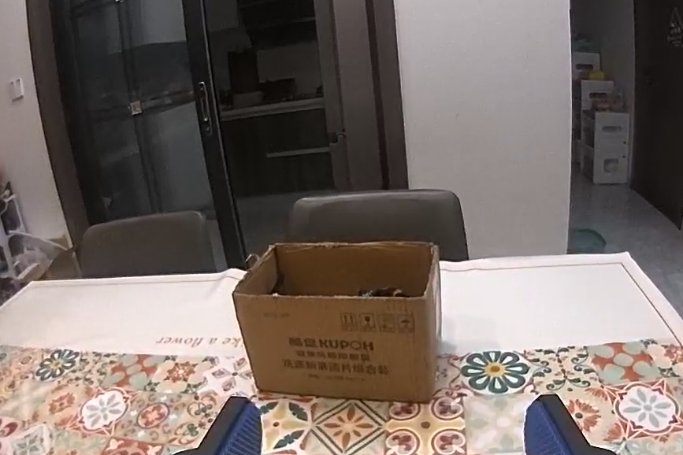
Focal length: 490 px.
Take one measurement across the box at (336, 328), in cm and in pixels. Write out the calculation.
True span ~ 20.8 cm
Edges: (336, 243), (336, 396)
Span in the image = 396 - 243 = 153 px
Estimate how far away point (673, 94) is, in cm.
267.2
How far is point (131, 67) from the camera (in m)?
1.670
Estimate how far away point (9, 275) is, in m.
1.748
